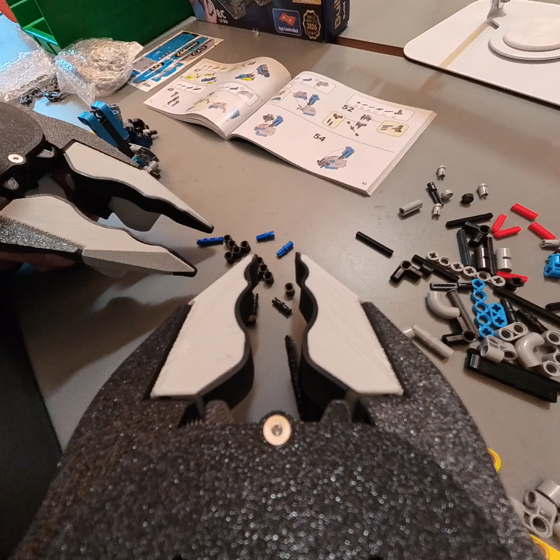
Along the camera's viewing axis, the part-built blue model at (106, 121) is 0.217 meters out.
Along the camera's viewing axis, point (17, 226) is 0.125 meters out.
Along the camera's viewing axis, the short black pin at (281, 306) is 0.169 meters out.
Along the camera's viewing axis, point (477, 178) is 0.194 meters out.
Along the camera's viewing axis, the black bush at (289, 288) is 0.177 meters out.
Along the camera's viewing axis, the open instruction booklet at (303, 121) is 0.254 meters out.
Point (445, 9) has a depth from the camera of 0.322 meters.
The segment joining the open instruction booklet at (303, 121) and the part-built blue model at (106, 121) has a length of 0.191 meters.
